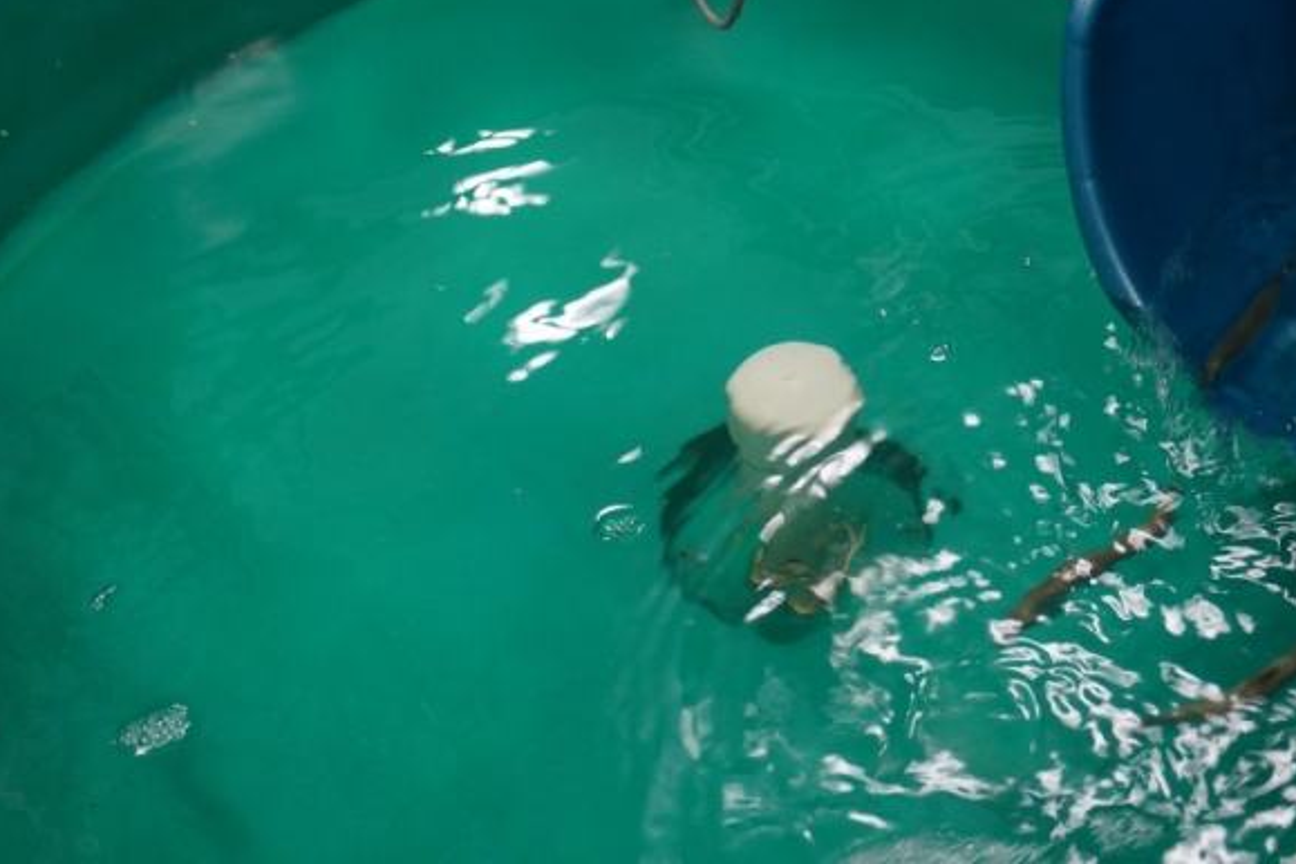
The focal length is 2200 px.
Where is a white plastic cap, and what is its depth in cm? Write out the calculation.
Position in the image: (791, 401)
Edge pixels: (730, 430), (851, 372)
Span in the image = sqrt((851 - 730)^2 + (430 - 372)^2) = 134 px
True span ≈ 6.0 cm
Distance = focal length * true span / span in the image = 2200 * 6.0 / 134 = 98.5 cm
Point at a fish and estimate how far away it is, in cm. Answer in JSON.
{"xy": [1259, 679], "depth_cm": 90.1}
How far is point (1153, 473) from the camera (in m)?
0.977
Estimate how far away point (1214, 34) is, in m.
0.972
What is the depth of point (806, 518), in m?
0.960
